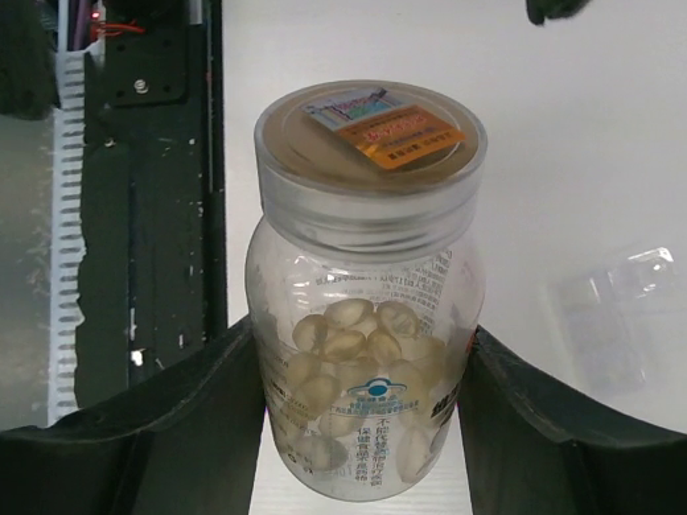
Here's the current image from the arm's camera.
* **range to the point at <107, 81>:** 0.441 m
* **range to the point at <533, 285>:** 0.371 m
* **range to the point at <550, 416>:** 0.076 m
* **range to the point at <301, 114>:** 0.092 m
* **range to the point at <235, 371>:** 0.112 m
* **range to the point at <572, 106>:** 0.386 m
